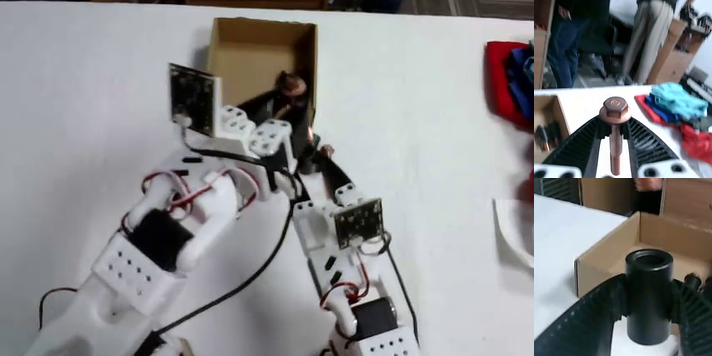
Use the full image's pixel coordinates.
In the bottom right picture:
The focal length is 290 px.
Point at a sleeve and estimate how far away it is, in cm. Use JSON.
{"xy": [649, 280], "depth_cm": 12.1}
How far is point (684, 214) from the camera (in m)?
1.26
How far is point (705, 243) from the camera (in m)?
0.40
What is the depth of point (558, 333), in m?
0.10
